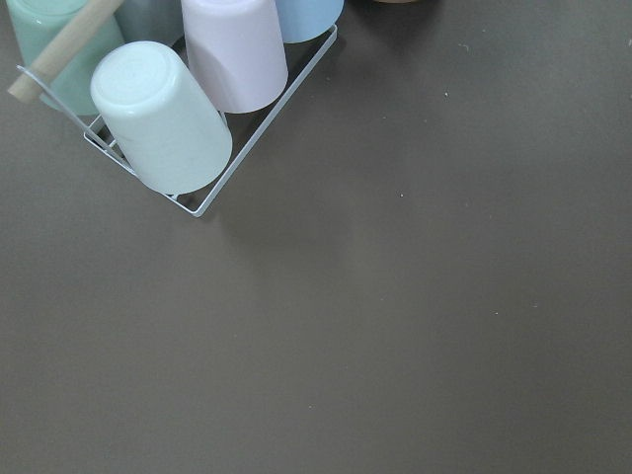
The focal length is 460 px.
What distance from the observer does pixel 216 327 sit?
1.323ft

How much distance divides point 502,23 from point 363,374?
36.8 cm

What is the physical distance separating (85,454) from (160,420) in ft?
0.223

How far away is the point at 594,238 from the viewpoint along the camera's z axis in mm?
417

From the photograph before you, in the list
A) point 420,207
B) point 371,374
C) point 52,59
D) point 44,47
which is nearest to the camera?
point 52,59

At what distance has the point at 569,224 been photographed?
1.377 feet

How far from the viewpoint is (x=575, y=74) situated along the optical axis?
0.447 metres

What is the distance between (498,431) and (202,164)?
32.3 centimetres

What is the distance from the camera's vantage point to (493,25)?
45.7 centimetres

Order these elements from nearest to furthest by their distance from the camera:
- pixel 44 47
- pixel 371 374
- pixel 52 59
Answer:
1. pixel 52 59
2. pixel 44 47
3. pixel 371 374

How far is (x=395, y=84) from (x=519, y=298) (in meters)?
0.231

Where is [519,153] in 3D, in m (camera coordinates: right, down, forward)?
(0.192, -0.081, 0.432)

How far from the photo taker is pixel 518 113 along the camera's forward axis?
440 millimetres

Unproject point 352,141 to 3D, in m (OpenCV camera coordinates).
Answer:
(0.034, -0.093, 0.435)

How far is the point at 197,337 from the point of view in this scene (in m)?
0.402

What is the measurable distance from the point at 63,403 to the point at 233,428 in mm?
147

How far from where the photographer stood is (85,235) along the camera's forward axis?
419 millimetres

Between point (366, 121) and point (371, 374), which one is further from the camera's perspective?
point (366, 121)

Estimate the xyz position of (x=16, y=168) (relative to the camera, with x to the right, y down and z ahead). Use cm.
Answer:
(-28.2, -6.7, 43.1)

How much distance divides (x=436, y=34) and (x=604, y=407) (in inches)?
14.79

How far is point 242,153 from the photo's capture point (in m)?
0.423

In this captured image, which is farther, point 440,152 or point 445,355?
point 440,152
